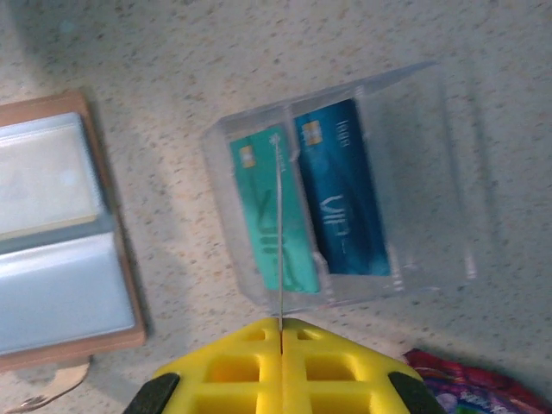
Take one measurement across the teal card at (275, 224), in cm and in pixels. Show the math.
True span ≈ 8.6 cm
Edge pixels: (254, 133), (292, 291)
Span in pixels = √((292 - 254)² + (291 - 133)²) = 163 px
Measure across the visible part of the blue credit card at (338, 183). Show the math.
True span ≈ 8.5 cm
Edge pixels: (323, 108), (356, 274)
Span in pixels = √((356 - 323)² + (274 - 108)²) = 169 px
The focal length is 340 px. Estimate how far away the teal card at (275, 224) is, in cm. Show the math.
Distance = focal length × true span / span in pixels = 340 × 8.6 / 163 = 17.9 cm
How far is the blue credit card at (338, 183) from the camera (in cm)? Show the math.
Distance = focal length × true span / span in pixels = 340 × 8.5 / 169 = 17.1 cm
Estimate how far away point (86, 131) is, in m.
0.196
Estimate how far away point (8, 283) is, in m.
0.201
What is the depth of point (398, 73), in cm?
20.5
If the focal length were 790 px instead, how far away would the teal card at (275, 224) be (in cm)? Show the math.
Distance = focal length × true span / span in pixels = 790 × 8.6 / 163 = 41.7 cm
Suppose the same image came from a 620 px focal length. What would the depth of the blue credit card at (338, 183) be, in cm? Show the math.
Distance = focal length × true span / span in pixels = 620 × 8.5 / 169 = 31.2 cm
